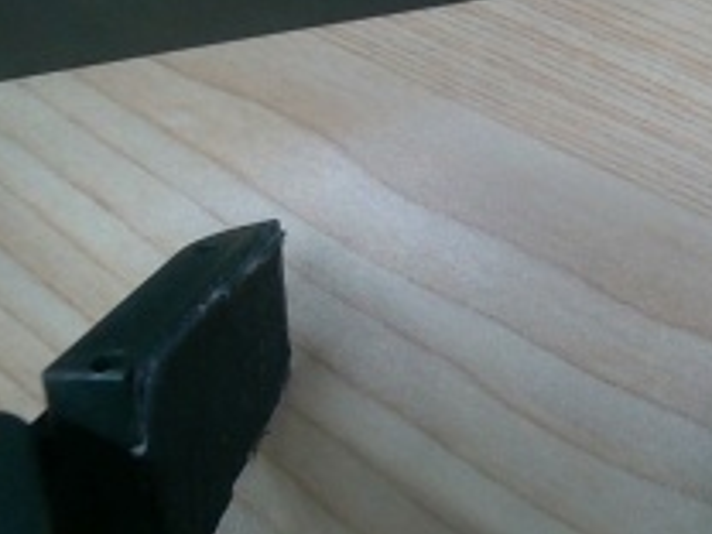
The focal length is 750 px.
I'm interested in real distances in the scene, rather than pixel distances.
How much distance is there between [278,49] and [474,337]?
0.06m

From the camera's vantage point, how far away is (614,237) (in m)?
0.11

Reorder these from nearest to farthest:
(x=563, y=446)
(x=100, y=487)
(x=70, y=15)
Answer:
1. (x=100, y=487)
2. (x=563, y=446)
3. (x=70, y=15)

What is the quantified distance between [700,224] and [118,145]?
9.4cm

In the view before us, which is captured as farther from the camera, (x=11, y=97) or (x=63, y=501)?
(x=11, y=97)

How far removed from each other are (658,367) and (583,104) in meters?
0.05

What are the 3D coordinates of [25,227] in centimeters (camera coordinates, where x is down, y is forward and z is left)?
(-0.6, 12.5, 5.0)

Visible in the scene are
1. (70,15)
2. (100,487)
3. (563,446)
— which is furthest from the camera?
(70,15)

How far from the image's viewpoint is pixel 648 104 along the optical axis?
4.60 inches

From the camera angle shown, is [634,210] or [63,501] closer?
[63,501]

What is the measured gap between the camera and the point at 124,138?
0.13 meters

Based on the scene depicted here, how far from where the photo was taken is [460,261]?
110 millimetres

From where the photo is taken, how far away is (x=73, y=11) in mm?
123

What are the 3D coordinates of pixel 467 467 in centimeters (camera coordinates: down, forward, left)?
(2.6, 9.7, -1.5)

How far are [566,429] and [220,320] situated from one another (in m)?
0.05

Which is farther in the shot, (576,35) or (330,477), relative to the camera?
(576,35)

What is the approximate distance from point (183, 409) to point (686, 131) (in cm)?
8.8

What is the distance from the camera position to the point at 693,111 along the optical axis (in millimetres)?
115

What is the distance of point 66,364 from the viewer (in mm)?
67

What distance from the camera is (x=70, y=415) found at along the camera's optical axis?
0.07m

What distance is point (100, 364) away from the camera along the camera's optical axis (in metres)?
0.07

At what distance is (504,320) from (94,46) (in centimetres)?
8.3

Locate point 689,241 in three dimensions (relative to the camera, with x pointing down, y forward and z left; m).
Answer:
(-0.004, 0.105, -0.050)
